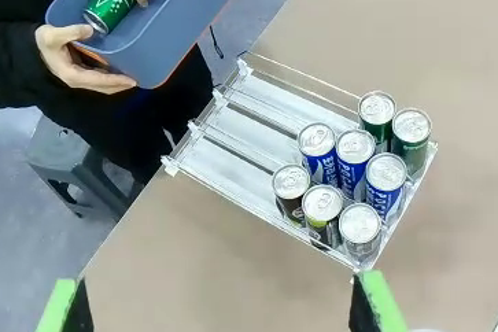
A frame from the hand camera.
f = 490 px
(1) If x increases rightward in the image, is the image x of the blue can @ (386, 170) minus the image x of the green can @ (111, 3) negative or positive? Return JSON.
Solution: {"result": "positive"}
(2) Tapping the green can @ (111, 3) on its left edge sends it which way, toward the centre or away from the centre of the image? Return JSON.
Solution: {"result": "toward the centre"}
